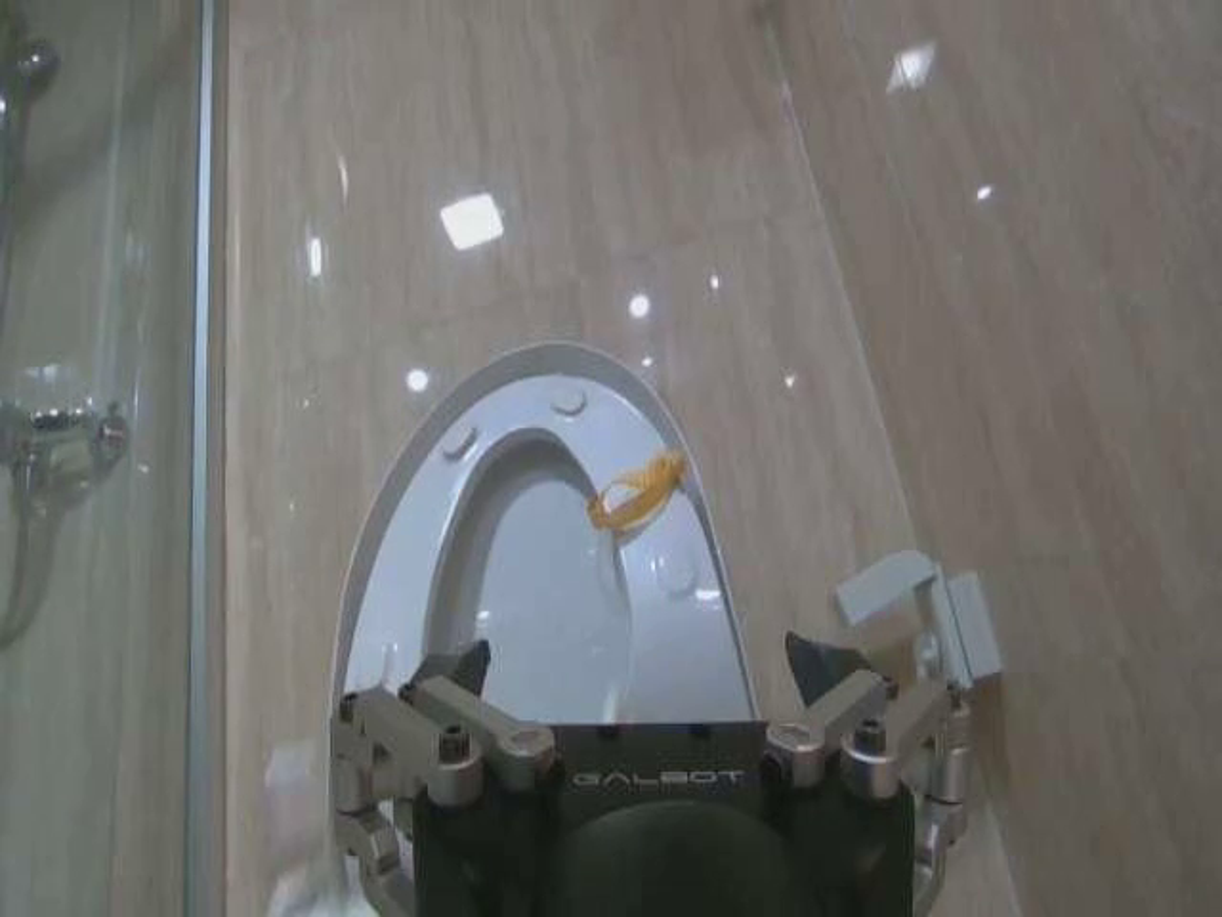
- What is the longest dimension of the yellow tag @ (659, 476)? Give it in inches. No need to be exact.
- 4 in
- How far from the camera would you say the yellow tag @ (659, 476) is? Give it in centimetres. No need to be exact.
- 58 cm
